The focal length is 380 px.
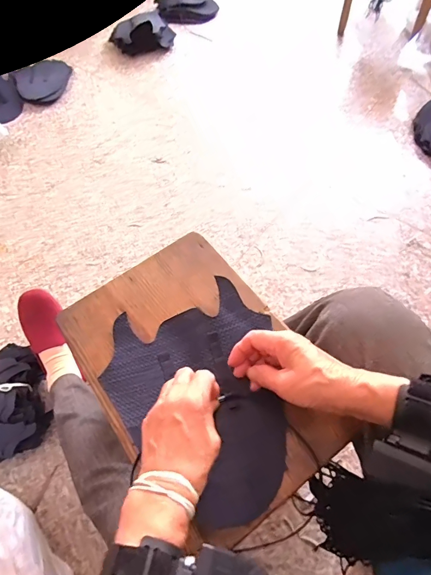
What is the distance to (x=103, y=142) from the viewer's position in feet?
4.09

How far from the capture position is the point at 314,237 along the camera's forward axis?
3.380ft

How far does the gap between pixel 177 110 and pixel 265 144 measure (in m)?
0.33

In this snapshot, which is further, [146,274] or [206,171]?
[206,171]

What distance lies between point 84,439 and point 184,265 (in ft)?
1.13

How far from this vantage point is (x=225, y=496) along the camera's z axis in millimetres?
386

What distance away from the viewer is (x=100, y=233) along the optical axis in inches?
42.24

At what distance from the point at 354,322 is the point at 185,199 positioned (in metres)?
0.80

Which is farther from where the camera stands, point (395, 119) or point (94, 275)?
point (395, 119)

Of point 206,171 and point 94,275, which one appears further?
point 206,171

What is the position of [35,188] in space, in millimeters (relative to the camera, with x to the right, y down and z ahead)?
(-558, -307, 1169)

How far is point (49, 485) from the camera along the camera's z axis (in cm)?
78.0

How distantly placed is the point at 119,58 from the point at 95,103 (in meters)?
0.26

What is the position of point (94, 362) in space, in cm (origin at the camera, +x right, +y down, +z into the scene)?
(-14.7, 9.0, 46.3)

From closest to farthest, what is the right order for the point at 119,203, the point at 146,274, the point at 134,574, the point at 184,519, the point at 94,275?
the point at 134,574
the point at 184,519
the point at 146,274
the point at 94,275
the point at 119,203

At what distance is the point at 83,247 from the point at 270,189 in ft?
1.84

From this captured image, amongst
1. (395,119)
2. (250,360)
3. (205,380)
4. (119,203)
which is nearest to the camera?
(205,380)

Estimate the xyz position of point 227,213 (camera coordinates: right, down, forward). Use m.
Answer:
(0.034, -0.211, 1.077)

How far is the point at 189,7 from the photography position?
162.6 cm

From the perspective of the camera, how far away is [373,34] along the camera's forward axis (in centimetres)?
149.3

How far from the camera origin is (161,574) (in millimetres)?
269

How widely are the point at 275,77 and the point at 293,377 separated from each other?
161.8 centimetres

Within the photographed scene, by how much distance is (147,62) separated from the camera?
146.8 cm
